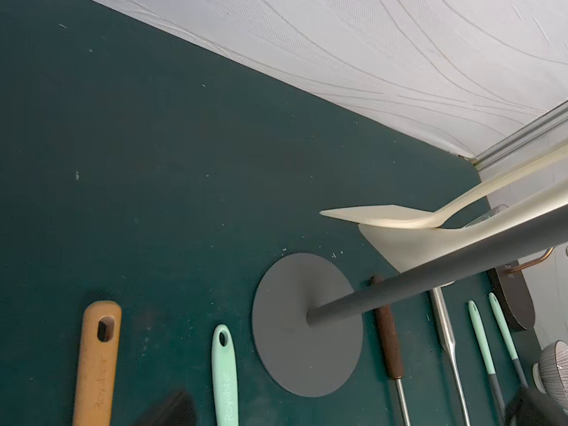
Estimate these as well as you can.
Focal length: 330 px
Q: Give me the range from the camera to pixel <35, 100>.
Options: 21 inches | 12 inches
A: 12 inches
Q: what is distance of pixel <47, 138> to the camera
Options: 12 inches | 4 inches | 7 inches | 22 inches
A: 12 inches
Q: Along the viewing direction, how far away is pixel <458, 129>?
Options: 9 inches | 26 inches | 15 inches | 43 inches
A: 26 inches
